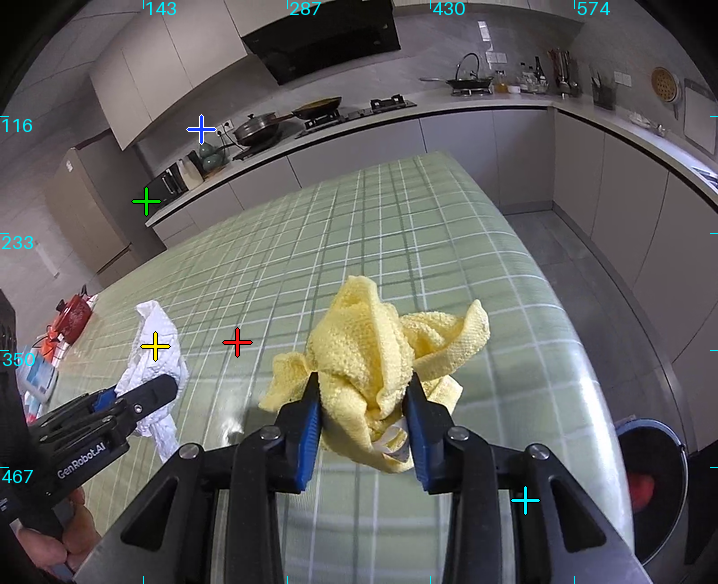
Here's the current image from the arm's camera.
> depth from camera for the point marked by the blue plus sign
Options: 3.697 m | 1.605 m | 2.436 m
1.605 m
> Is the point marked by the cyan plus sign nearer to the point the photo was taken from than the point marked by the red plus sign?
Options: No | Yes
Yes
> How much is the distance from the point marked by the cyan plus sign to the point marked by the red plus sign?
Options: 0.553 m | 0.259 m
0.259 m
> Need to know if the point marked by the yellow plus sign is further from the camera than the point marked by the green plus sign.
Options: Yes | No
No
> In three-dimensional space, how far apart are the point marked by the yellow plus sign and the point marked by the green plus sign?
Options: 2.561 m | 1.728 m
2.561 m
